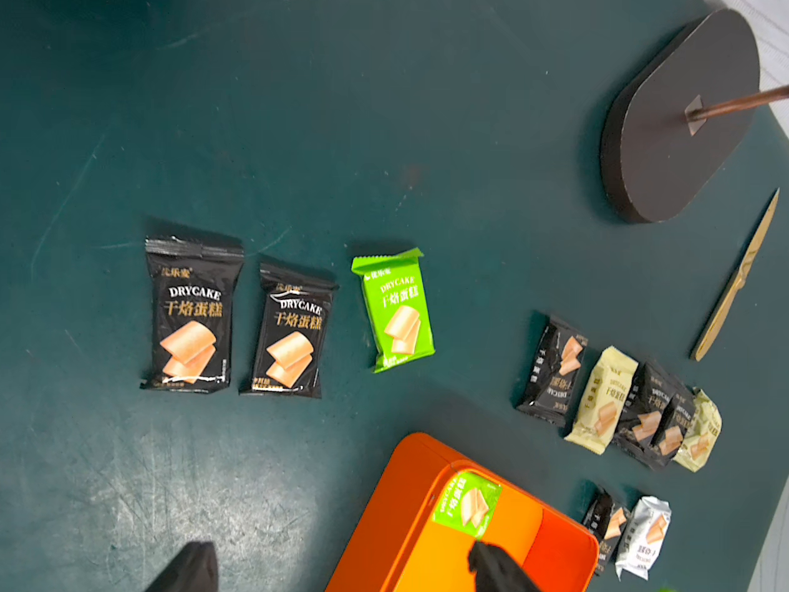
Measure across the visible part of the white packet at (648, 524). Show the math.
True span ≈ 7.6 cm
Edge pixels: (630, 571), (659, 499)
Apparent span = sqrt((659 - 630)^2 + (571 - 499)^2) = 78 px
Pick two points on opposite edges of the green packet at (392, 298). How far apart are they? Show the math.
True span ≈ 6.9 cm
Edge pixels: (386, 256), (403, 362)
Apparent span = sqrt((403 - 386)^2 + (362 - 256)^2) = 107 px
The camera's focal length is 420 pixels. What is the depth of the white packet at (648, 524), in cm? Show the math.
Distance = focal length * true span / apparent span = 420 * 7.6 / 78 = 40.9 cm
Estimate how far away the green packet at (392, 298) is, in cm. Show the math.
Distance = focal length * true span / apparent span = 420 * 6.9 / 107 = 27.1 cm
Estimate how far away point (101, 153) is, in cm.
21.8
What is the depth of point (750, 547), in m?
0.557
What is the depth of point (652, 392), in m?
0.398
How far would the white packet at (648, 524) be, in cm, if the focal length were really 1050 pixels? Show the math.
Distance = focal length * true span / apparent span = 1050 * 7.6 / 78 = 102.3 cm
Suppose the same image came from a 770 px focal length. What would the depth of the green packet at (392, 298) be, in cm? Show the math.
Distance = focal length * true span / apparent span = 770 * 6.9 / 107 = 49.7 cm
